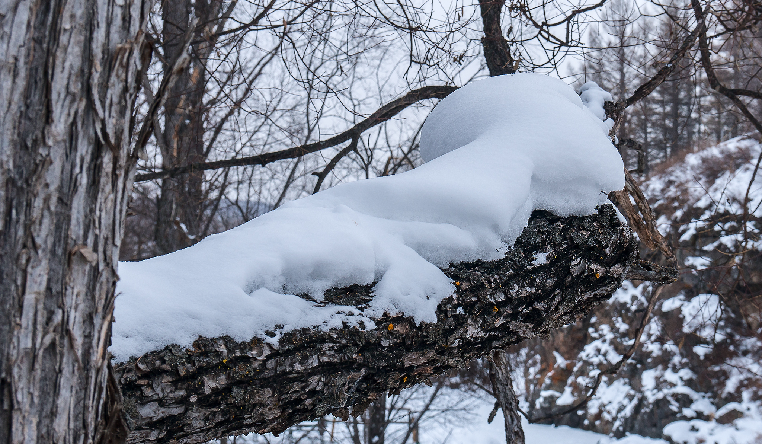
- the thick tree branch at pixel (315, 145) camera range (m): 1.60
